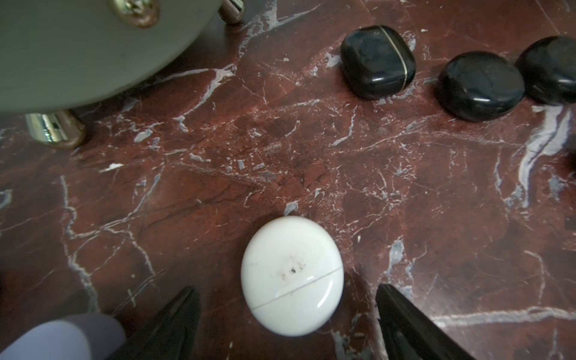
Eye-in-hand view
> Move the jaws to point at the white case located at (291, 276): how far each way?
right: 0.2 cm; up: 1.0 cm
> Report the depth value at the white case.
about 9.1 cm
